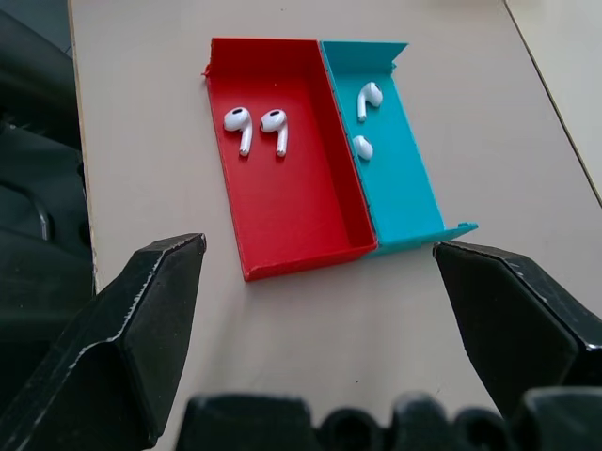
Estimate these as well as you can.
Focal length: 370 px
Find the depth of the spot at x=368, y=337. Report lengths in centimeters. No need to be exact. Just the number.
22
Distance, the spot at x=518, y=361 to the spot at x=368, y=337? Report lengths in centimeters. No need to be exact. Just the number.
15
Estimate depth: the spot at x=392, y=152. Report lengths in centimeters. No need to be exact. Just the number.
27
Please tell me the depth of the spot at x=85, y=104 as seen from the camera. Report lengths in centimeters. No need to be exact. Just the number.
23
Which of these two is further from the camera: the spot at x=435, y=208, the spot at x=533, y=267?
spot at x=435, y=208
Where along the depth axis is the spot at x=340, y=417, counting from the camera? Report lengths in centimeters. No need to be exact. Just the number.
6
